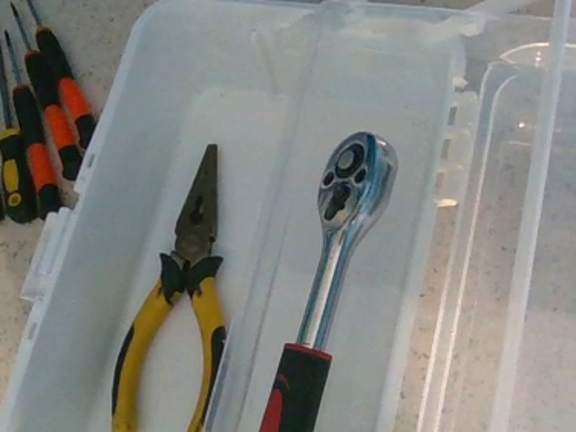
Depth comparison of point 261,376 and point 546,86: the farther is point 261,376.
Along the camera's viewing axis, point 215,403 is 28.7 centimetres out.
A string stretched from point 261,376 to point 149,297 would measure 7.0 centimetres.
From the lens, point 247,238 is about 32.0 centimetres away.
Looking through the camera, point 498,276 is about 29.7 centimetres away.
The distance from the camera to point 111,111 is 27.8 centimetres.
